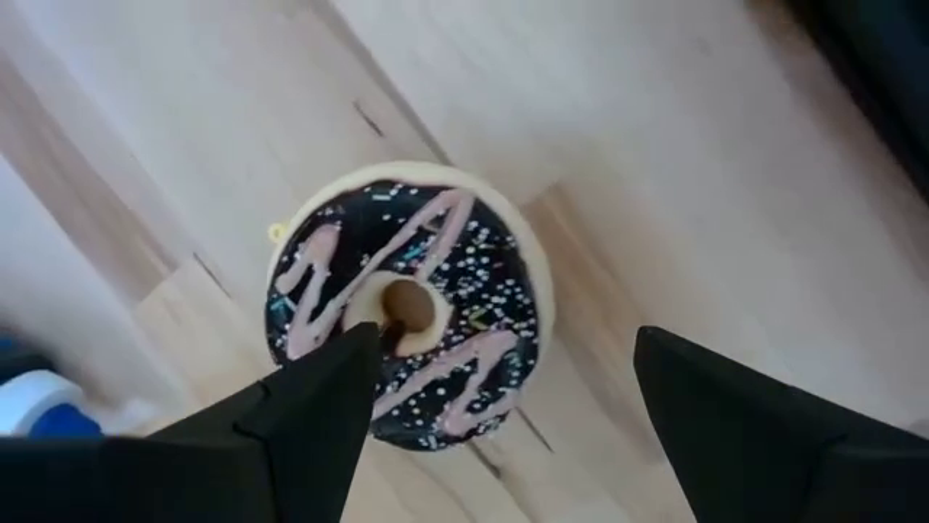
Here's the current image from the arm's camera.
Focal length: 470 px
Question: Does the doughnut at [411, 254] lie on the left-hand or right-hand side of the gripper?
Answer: left

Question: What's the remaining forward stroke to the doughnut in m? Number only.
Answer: 0.015

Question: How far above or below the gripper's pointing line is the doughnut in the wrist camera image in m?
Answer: up: 0.017

